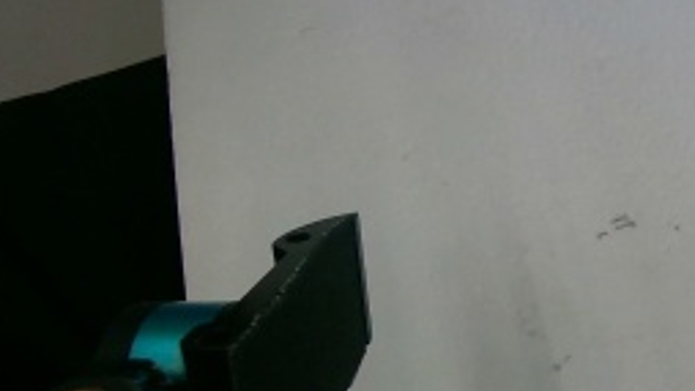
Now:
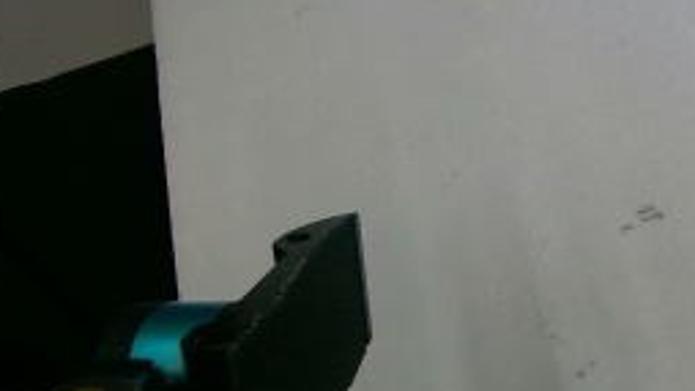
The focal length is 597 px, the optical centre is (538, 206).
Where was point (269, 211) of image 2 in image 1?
[271, 214]
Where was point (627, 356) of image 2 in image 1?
[600, 351]
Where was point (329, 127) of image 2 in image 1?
[329, 138]
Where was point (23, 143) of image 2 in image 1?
[29, 149]
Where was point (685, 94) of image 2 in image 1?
[658, 114]
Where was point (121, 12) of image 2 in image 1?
[116, 24]
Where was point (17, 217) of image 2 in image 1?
[22, 220]
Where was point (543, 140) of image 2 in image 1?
[526, 154]
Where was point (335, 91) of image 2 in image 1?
[335, 105]
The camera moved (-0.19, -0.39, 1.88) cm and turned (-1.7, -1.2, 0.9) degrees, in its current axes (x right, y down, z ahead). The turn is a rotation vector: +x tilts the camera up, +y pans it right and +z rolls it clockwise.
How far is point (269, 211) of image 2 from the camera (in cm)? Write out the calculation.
Same point in image 1: (271, 214)
Lens distortion: small
Corrected for the turn = (271, 214) rotated by (1.7, 1.2, -0.9) degrees = (286, 200)
Parallax in x = 286 - 269 = 17 px
Pixels from centre = 286 - 538 = -252 px
Depth = (focal length · move right - pixels from centre · move ahead) / parallax = (597 · (-0.19) - (-252) · 1.88) / 17 = (-113.43 - (-473.76)) / 17 = 360.33 / 17 = 21.2 cm
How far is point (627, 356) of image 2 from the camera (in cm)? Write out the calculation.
Same point in image 1: (600, 351)
Lens distortion: small
Corrected for the turn = (600, 351) rotated by (1.7, 1.2, -0.9) degrees = (614, 332)
Parallax in y = 332 - 356 = -24 px
Pixels from centre = 332 - 206 = 126 px
Depth = (focal length · move down - pixels from centre · move ahead) / parallax = (597 · (-0.39) - 126 · 1.88) / (-24) = (-232.83 - 236.88) / (-24) = -469.71 / (-24) = 19.6 cm
